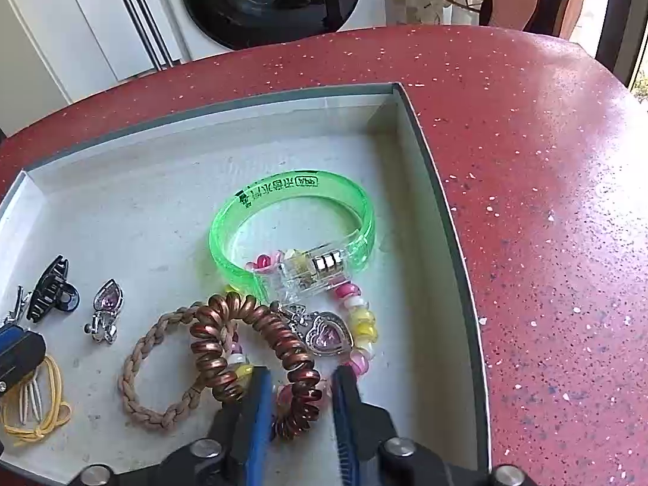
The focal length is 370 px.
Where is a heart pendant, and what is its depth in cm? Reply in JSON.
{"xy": [326, 338], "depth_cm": 14.1}
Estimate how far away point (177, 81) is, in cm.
30.4
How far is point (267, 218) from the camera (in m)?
0.185
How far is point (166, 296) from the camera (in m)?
0.172
